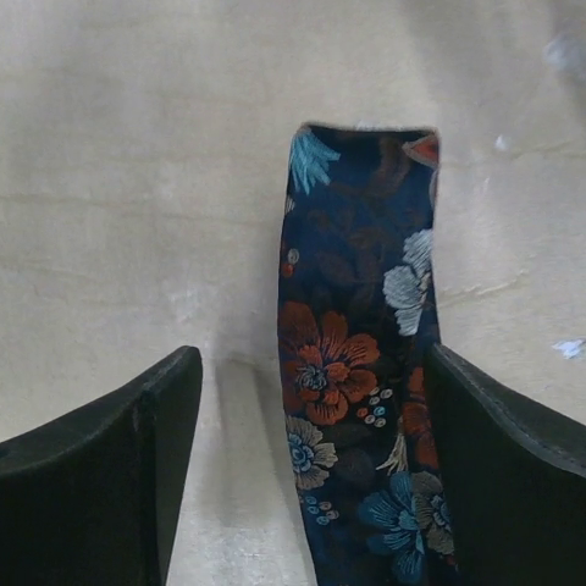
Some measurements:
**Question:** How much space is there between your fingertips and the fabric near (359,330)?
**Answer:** My estimate: 32 mm.

